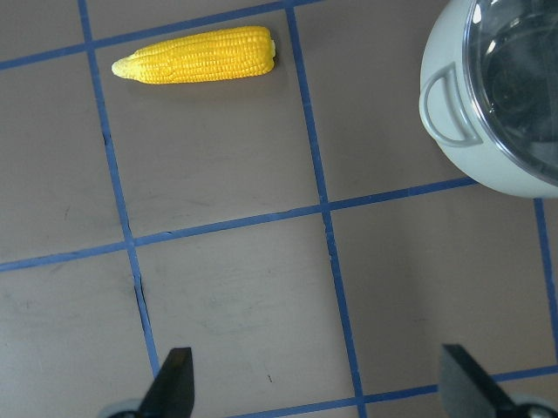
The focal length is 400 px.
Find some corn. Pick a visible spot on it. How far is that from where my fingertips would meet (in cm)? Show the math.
Where the fingertips would meet: pixel (312, 354), depth ≈ 16.0 cm
Corn: pixel (225, 54), depth ≈ 42.4 cm
Forward = object depth − fingertip depth = 42.4 − 16.0 = 26.4 cm
Right of the fingertips ≈ -7.2 cm
Down from the fingertips ≈ -22.0 cm
Straight-line distance = √(forward² + right² + down²) = √(26.4² + (-7.2)² + (-22.0)²) = 35.1 cm
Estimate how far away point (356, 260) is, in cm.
47.5
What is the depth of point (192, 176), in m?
0.479
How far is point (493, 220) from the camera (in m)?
0.463
